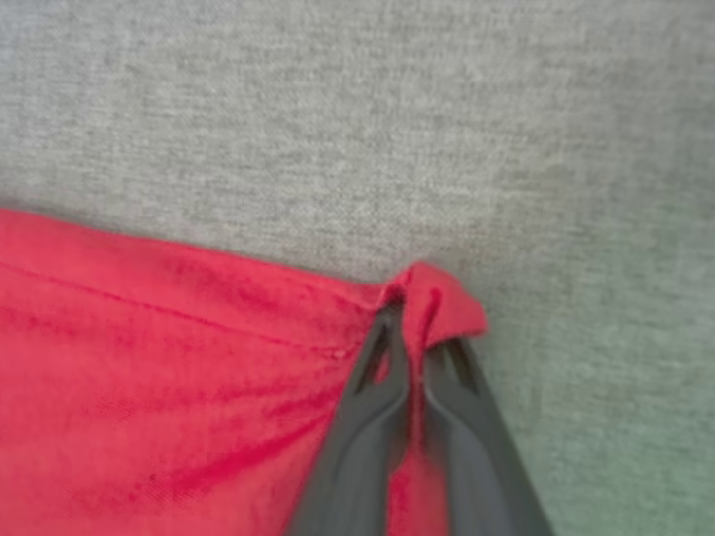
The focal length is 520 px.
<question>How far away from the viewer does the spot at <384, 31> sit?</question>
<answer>0.096 m</answer>
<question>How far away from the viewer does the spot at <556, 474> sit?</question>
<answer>0.089 m</answer>
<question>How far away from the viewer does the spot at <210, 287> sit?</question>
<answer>0.104 m</answer>
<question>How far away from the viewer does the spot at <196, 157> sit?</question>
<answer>0.108 m</answer>
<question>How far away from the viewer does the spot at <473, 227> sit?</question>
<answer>0.092 m</answer>
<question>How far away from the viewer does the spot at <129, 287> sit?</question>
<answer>0.108 m</answer>
